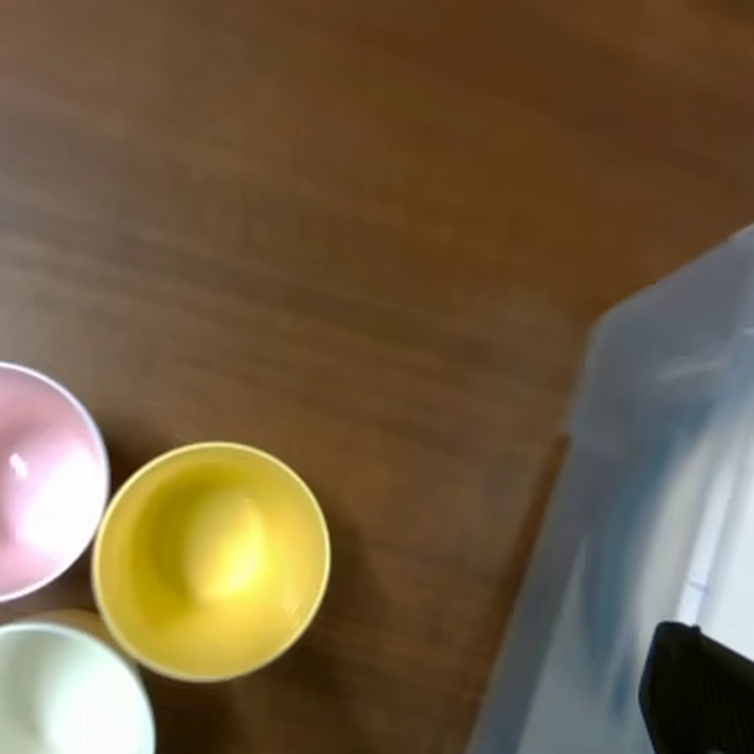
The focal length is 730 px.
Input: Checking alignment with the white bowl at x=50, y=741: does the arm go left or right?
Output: left
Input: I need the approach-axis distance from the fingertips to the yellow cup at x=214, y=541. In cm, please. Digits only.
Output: 18.6
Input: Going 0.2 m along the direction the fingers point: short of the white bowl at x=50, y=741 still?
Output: No
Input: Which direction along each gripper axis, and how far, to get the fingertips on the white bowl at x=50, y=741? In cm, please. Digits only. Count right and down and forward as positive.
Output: -10.1, 17.8, 12.9
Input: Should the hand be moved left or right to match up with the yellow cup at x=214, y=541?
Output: left
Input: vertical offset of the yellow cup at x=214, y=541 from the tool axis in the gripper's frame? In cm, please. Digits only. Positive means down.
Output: 12.1
